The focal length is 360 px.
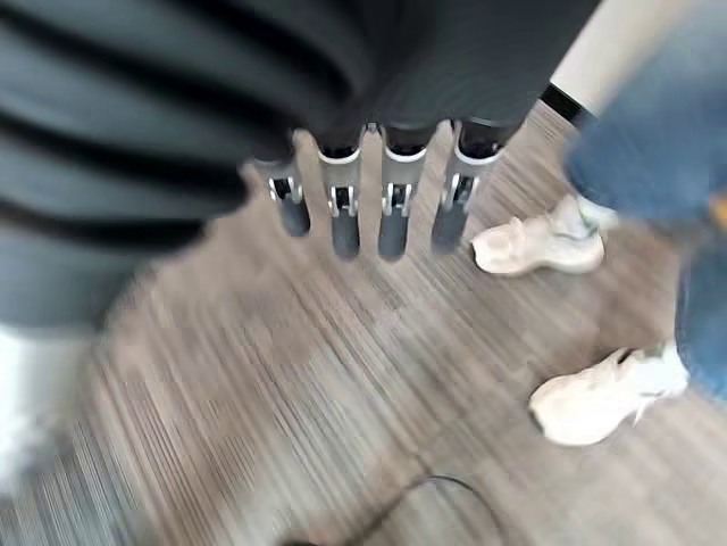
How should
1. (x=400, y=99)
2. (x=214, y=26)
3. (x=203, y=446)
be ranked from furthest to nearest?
(x=203, y=446)
(x=400, y=99)
(x=214, y=26)

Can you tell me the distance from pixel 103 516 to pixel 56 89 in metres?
1.051

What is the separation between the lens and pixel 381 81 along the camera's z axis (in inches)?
4.17

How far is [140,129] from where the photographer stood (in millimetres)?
106

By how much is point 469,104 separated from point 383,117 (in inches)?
1.67

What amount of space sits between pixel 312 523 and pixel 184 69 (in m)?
0.914

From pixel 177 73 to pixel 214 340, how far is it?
0.968m

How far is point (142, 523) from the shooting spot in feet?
2.688

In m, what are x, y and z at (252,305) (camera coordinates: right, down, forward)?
(-0.267, 0.043, 1.023)

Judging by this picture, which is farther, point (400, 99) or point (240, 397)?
point (240, 397)

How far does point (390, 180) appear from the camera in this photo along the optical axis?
0.141 metres

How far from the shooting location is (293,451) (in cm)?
85.9

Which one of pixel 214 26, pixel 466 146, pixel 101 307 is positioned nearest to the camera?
pixel 214 26

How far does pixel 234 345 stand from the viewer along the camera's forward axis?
0.974 meters

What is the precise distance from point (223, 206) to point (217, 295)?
959 millimetres

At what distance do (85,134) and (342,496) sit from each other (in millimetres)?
875

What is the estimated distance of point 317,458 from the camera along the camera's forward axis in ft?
2.784

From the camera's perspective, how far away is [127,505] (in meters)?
0.833

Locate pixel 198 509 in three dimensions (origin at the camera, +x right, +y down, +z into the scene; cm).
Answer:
(-34.0, 50.1, 82.5)

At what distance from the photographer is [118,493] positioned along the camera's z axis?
0.843 metres

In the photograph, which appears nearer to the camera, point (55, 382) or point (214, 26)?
point (214, 26)

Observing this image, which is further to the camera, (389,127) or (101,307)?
(101,307)

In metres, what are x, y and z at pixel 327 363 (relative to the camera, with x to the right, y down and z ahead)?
(-0.049, 0.192, 0.943)
